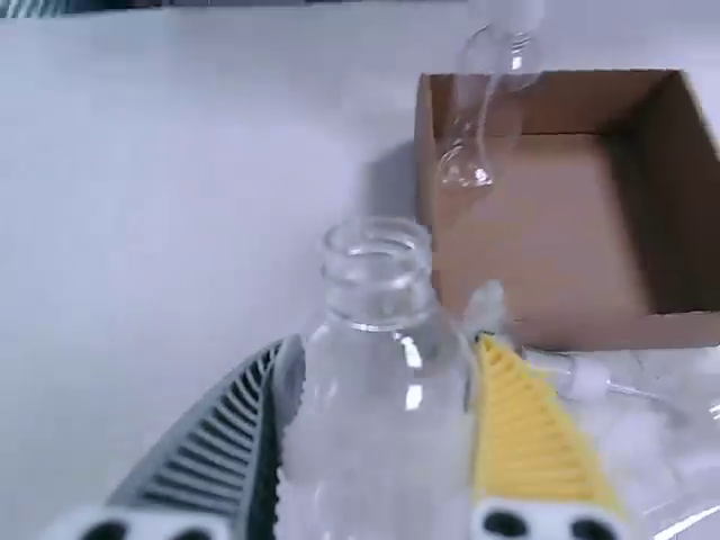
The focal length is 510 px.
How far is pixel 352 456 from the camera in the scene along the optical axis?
122 millimetres

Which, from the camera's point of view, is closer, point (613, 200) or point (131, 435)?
point (131, 435)

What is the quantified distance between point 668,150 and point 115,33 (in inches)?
16.46

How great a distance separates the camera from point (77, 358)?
27.5 cm

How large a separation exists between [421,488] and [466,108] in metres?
0.220

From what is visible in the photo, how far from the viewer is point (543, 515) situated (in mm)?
89

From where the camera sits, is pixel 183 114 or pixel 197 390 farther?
pixel 183 114

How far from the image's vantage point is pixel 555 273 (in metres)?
0.287

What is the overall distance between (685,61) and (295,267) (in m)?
0.327

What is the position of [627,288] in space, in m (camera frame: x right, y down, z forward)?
(0.148, 0.009, 0.283)

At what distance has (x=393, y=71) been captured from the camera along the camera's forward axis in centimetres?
38.1

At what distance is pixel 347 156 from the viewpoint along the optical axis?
0.341 m

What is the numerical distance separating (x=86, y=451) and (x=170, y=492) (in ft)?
0.622

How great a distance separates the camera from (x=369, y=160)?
1.112 feet

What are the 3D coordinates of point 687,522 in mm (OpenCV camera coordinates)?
(147, 113, 227)

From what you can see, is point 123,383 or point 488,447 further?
point 123,383

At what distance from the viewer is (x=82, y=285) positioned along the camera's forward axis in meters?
0.297
